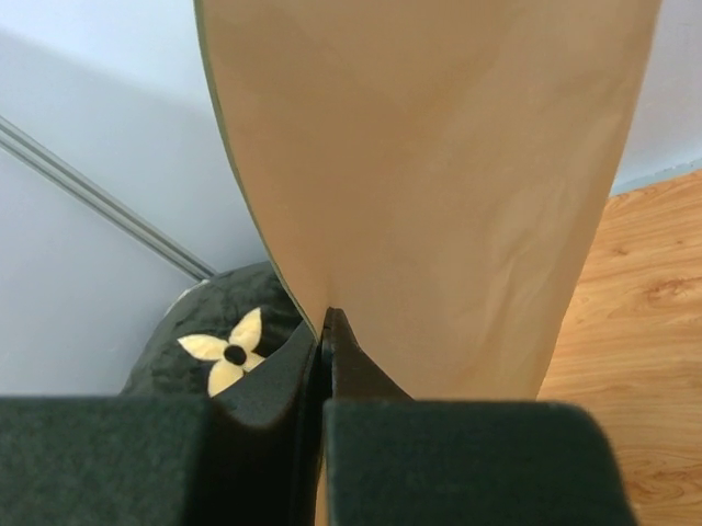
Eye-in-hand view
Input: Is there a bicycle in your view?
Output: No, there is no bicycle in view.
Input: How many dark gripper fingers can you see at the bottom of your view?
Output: I can see two dark gripper fingers.
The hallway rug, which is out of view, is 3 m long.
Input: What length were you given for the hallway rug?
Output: The hallway rug is 3 m long.
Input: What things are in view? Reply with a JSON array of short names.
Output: ["brown sheet", "dark cushion with a floral design", "wood-look floor", "white wall", "gripper fingers"]
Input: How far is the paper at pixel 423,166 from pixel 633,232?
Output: About 474 millimetres, straight-line.
